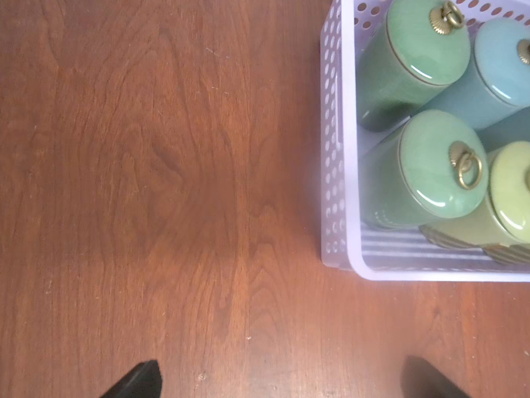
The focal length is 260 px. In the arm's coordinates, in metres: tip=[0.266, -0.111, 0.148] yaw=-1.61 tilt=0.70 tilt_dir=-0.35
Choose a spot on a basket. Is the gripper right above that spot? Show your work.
Basket: at (381, 254)
Going straight down, the gripper lands at: (244, 311)
Offset right in the picture: about 0.137 m
Offset up in the picture: about 0.047 m
Picture right, in the arm's axes = (cos(yaw), sin(yaw)) = (cos(-1.61), sin(-1.61)) = (-0.039, -0.999)
Picture up, in the arm's axes = (-sin(yaw), cos(yaw)) = (0.999, -0.039)
Move = offset right * picture right + offset up * picture up = 0.137 * (-0.039, -0.999) + 0.047 * (0.999, -0.039) = (0.042, -0.139) m
Target = tip + move = (0.266, -0.111) + (0.042, -0.139) = (0.308, -0.250) m
Distance to move = sqrt(0.042^2 + (-0.139)^2) = 0.145 m
Lined up (within 0.02 m)? 0.145 >= 0.02, so no
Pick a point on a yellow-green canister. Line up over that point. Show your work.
Yellow-green canister: at (519, 215)
Going straight down, the gripper lands at: (244, 311)
Offset right in the picture: about 0.199 m
Offset up in the picture: about 0.072 m
Picture right, in the arm's axes = (cos(yaw), sin(yaw)) = (cos(-1.61), sin(-1.61)) = (-0.039, -0.999)
Picture up, in the arm's axes = (-sin(yaw), cos(yaw)) = (0.999, -0.039)
Move = offset right * picture right + offset up * picture up = 0.199 * (-0.039, -0.999) + 0.072 * (0.999, -0.039) = (0.064, -0.202) m
Target = tip + move = (0.266, -0.111) + (0.064, -0.202) = (0.330, -0.313) m
Distance to move = sqrt(0.064^2 + (-0.202)^2) = 0.212 m
Lined up before moving (within 0.02 m)? 0.212 >= 0.02, so no
